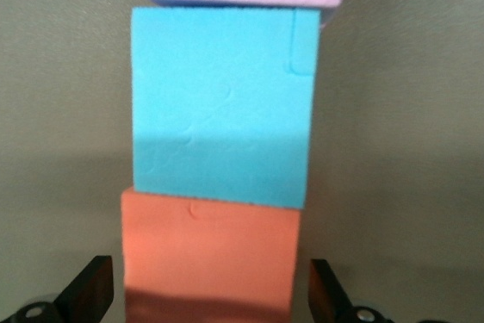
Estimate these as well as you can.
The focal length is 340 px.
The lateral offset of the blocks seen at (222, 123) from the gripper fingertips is 7 millimeters right.
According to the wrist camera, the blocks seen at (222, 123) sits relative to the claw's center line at 75 millimeters up.
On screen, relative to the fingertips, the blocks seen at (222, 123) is higher.
